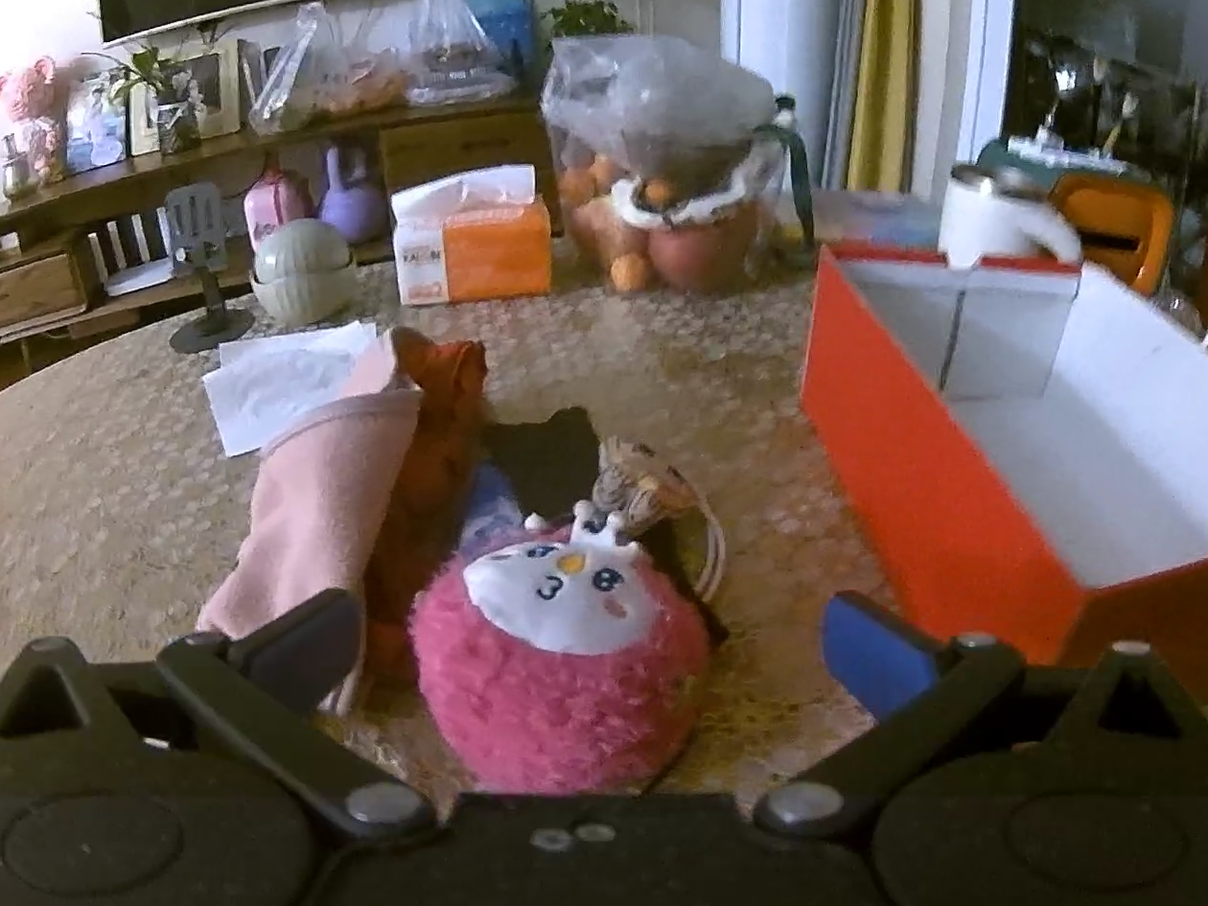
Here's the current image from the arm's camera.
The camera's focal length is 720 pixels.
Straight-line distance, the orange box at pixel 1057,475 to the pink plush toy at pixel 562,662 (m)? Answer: Roughly 0.34 meters in a straight line.
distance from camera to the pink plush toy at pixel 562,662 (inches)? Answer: About 8 inches.
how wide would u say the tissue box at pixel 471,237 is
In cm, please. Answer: Looks like 13 centimeters.
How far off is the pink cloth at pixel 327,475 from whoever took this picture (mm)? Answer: Maybe 261 millimeters.
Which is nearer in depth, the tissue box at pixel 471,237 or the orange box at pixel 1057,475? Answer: The orange box is closer.
